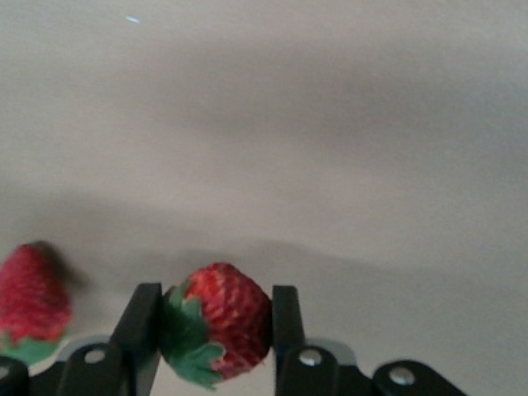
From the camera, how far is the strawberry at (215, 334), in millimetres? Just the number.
137

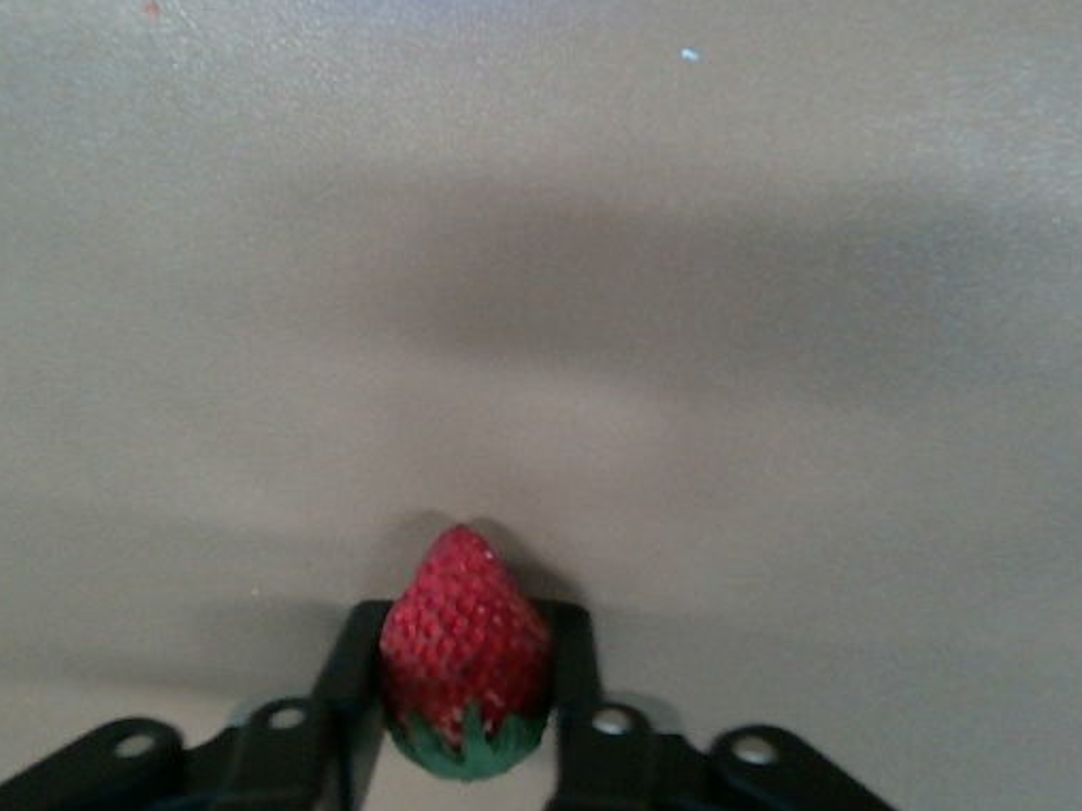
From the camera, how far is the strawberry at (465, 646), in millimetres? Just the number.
130

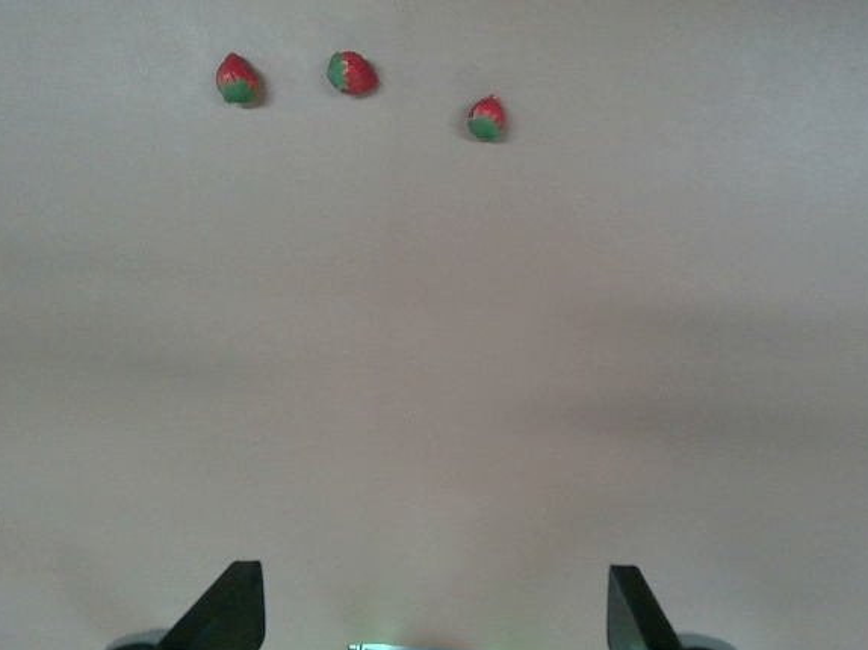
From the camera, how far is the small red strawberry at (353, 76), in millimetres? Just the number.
471

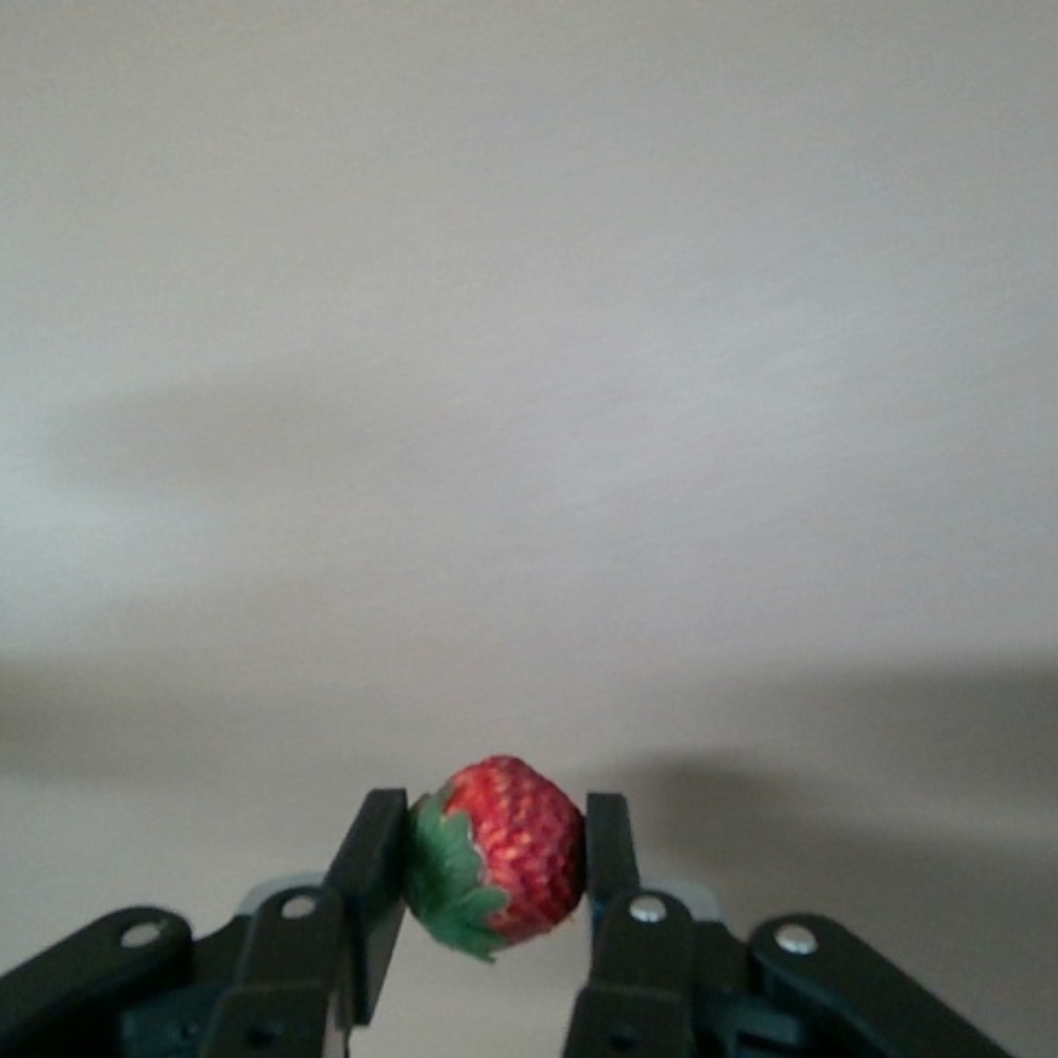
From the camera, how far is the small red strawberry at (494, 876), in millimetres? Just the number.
139

